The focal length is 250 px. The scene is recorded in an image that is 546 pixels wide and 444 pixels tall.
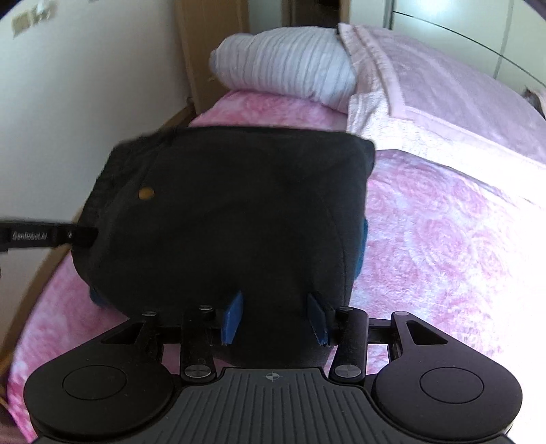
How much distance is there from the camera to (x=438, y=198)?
297mm

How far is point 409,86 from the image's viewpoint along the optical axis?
306 millimetres

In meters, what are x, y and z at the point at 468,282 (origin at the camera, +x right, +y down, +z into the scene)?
(0.219, 0.051, 0.222)

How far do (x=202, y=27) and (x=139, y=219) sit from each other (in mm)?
1557

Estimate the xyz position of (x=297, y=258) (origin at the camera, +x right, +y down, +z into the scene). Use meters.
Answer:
(0.016, 0.014, 0.169)

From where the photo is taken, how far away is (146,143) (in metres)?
0.25

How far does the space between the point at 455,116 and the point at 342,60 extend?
251 millimetres

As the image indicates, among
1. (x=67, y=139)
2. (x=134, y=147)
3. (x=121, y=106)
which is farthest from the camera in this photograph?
(x=121, y=106)

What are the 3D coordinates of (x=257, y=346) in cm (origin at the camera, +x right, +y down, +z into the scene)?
(-0.9, 6.1, 13.5)

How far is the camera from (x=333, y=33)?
0.49 m

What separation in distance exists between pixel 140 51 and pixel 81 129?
506 millimetres

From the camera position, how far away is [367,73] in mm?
363

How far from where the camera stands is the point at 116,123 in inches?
39.67

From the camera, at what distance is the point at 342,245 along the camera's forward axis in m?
0.18

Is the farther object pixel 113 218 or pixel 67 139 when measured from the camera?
pixel 67 139

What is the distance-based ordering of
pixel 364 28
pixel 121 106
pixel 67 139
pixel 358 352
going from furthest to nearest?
pixel 121 106, pixel 67 139, pixel 364 28, pixel 358 352

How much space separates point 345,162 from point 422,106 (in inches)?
9.56

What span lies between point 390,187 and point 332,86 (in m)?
0.27

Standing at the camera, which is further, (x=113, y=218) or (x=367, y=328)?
(x=113, y=218)

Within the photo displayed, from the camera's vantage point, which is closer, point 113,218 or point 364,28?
point 113,218

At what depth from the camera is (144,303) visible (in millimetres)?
151

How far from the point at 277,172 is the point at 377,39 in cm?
44.0

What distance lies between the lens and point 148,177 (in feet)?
0.69
